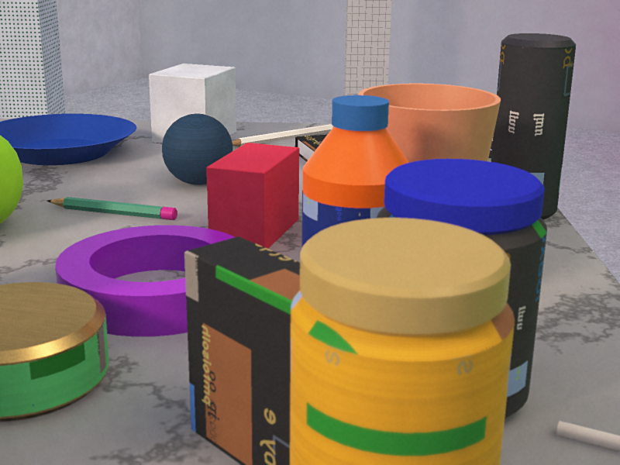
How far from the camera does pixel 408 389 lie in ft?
0.808

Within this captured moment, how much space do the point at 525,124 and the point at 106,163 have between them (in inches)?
14.97

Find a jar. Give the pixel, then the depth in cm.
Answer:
[400, 346], 24.5 cm

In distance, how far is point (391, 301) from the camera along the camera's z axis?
0.790 feet

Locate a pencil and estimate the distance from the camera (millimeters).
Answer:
(116, 208), 658 millimeters

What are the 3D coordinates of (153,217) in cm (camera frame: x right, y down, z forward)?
(-11.7, -1.1, 65.4)

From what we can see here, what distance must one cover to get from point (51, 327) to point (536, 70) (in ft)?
1.273

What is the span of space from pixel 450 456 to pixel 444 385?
0.024 m

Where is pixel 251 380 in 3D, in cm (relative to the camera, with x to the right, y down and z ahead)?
(-2.3, 5.8, 34.1)

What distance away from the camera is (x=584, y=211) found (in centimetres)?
283.0

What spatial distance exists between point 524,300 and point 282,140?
545 mm

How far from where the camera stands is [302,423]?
0.271 metres

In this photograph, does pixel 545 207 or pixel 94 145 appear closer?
pixel 545 207

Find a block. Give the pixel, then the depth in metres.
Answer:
(254, 192), 0.579 metres

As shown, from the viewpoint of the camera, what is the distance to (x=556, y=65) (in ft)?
2.031

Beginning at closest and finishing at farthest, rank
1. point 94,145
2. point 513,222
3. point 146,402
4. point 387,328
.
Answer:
1. point 387,328
2. point 513,222
3. point 146,402
4. point 94,145

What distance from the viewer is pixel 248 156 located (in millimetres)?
612

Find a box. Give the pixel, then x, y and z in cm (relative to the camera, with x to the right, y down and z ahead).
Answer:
(191, 96), at (-11.4, -13.1, 84.2)

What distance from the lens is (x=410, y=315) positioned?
24.2cm

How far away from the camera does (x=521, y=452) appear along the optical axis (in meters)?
0.373

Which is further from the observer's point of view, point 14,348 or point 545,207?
point 545,207
